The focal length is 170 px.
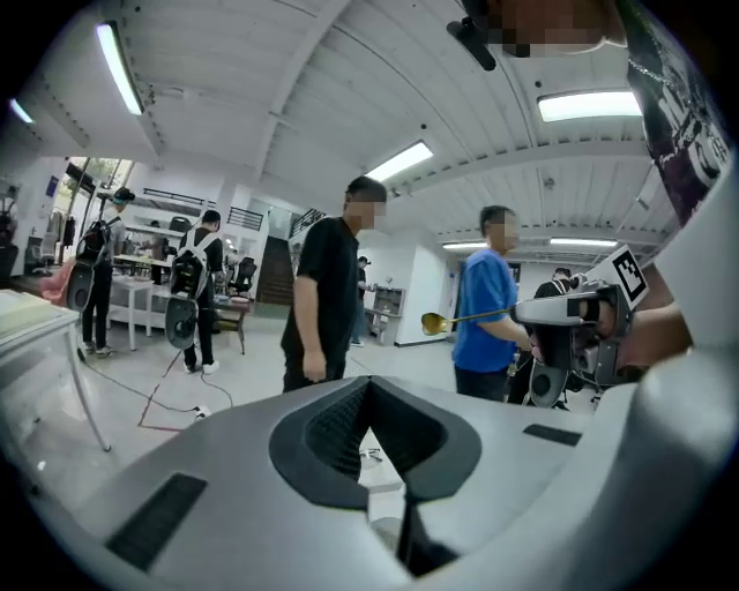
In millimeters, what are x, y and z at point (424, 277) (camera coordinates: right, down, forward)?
(1404, -377, 4155)

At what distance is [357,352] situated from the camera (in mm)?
3138

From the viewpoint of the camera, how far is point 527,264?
384.4 cm

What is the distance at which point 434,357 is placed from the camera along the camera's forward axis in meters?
3.516

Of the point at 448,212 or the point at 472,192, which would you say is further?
the point at 448,212

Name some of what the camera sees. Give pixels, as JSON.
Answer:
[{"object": "spoon", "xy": [437, 324]}]

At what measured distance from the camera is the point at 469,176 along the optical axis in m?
1.711

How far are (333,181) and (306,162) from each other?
60.6 centimetres

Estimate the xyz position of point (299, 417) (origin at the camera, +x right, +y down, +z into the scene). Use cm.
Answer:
(-3.5, 6.5, 7.6)

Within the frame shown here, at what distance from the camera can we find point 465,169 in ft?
5.630

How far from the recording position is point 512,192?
191.5cm

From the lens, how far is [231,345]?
2156 mm

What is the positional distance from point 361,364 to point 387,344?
54.22 inches

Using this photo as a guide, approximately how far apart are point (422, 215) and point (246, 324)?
4.119 m

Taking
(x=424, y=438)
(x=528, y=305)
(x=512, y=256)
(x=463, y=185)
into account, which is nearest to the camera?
(x=424, y=438)

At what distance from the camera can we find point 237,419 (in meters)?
0.070

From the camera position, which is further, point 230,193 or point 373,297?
point 373,297

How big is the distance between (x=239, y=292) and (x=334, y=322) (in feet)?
14.803
